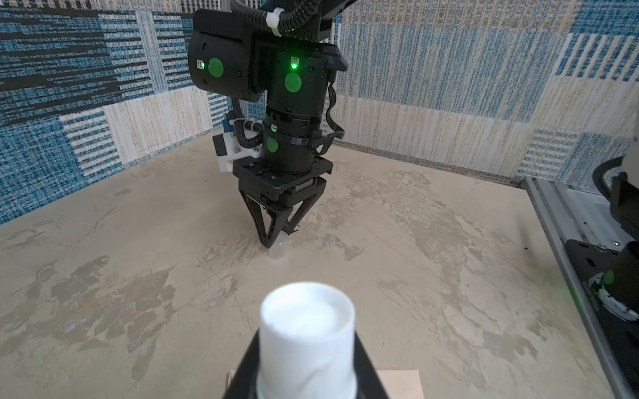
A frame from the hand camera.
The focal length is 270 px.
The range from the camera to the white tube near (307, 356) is 5.8 cm.
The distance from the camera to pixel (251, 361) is 7.7 cm.
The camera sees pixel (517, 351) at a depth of 27.1 cm.
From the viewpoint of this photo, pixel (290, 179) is 26.2 cm away.
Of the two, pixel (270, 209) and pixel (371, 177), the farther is pixel (371, 177).
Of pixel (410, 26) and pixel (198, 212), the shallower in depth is pixel (198, 212).
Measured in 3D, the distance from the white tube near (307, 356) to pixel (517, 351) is 30.4 cm.
